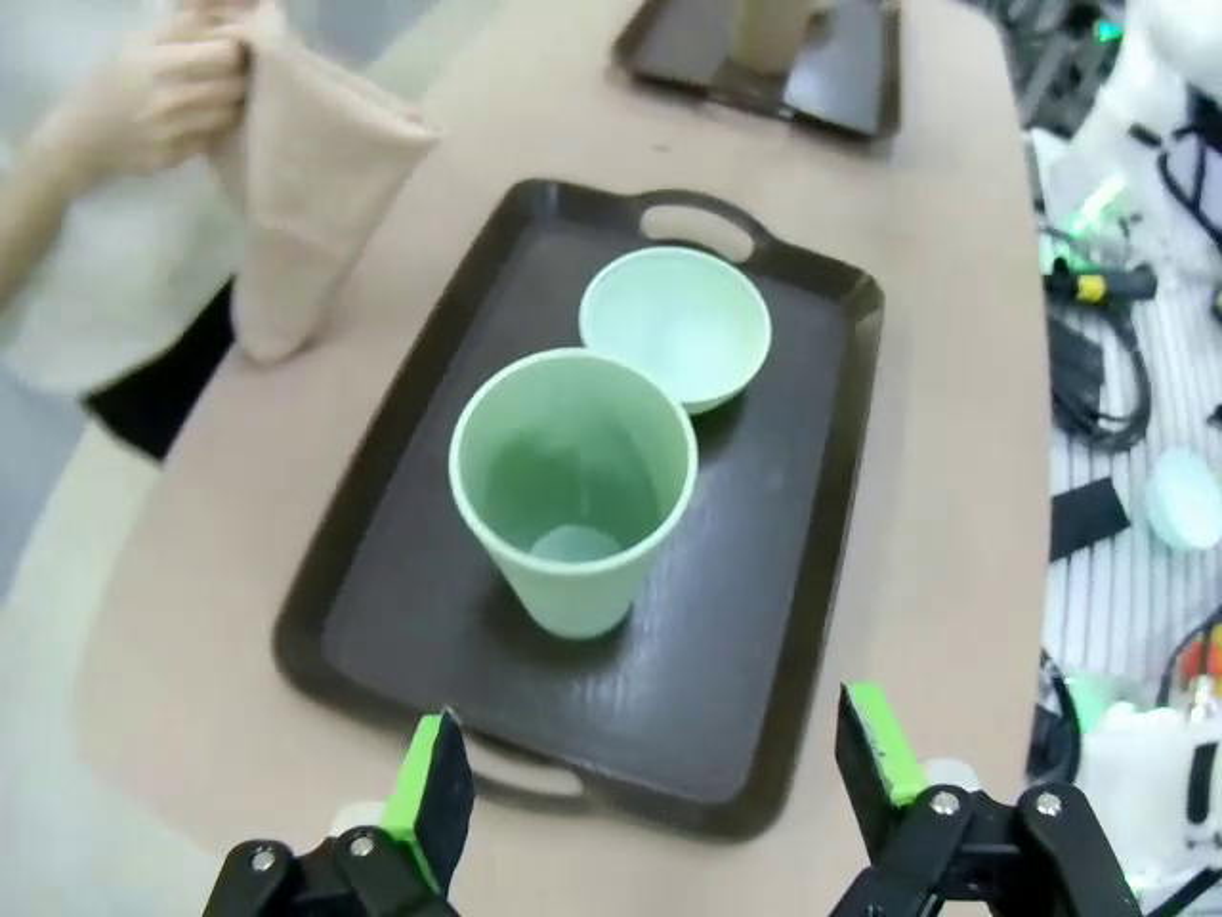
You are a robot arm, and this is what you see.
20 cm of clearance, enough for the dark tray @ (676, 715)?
nope
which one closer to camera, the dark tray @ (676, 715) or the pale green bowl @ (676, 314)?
The dark tray, it seems.
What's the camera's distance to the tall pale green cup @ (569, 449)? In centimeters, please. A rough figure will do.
32 cm or so.
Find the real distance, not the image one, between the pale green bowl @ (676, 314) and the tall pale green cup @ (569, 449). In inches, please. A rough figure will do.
Around 6 in.
